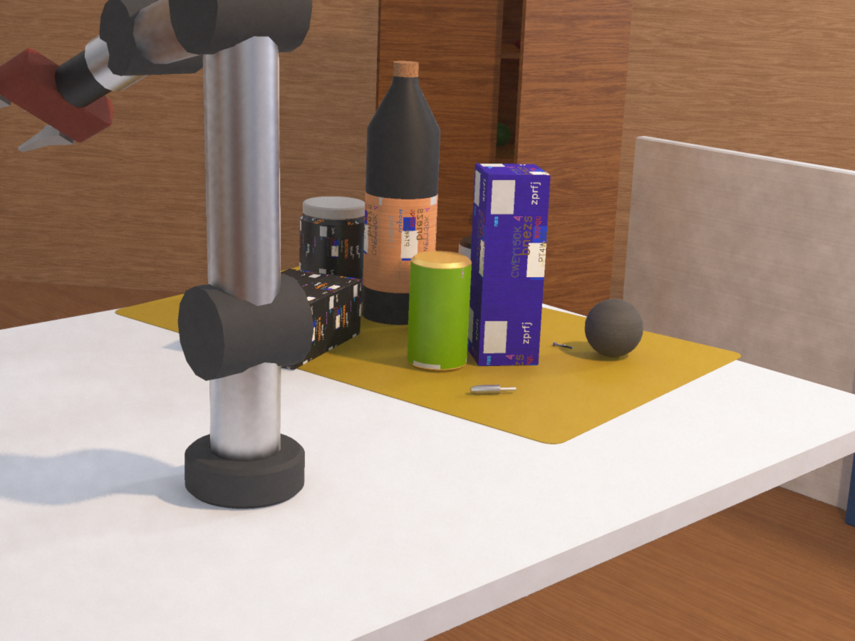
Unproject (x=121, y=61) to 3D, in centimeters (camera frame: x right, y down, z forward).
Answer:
(-30.6, -25.9, 137.3)

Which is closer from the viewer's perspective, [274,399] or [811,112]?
[274,399]

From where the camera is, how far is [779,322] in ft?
10.27

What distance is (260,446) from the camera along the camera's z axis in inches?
44.94

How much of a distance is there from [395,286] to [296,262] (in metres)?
2.98

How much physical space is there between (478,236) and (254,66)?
0.50m

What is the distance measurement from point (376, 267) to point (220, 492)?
0.58 metres

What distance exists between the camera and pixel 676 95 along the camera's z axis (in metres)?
4.33

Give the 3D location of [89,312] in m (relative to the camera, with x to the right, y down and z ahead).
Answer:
(-1.080, -0.026, 4.392)

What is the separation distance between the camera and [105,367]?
1.47 metres

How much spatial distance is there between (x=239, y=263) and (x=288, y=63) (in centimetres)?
343.4

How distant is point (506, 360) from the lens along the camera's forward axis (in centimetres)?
152.6

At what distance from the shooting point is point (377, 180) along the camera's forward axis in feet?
5.35

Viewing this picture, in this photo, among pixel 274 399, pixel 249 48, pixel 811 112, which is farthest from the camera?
pixel 811 112

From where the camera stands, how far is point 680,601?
263.8 cm

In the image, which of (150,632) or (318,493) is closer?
(150,632)

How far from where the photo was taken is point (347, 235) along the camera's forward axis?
1.70 meters
